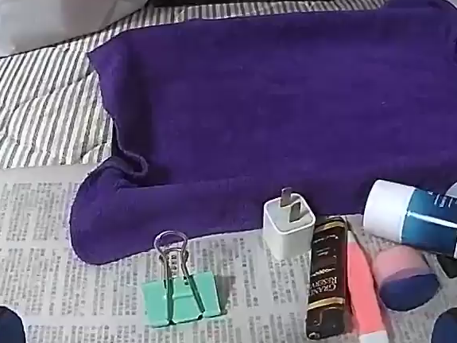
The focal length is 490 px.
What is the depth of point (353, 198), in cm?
30.9
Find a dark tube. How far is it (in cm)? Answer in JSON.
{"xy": [329, 279], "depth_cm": 27.2}
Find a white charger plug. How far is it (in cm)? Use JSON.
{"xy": [289, 228], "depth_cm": 28.5}
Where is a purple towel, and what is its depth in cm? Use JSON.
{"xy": [301, 104], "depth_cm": 39.9}
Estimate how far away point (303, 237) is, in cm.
29.2
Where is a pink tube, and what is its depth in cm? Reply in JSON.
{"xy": [369, 303], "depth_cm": 26.1}
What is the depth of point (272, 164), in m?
0.352
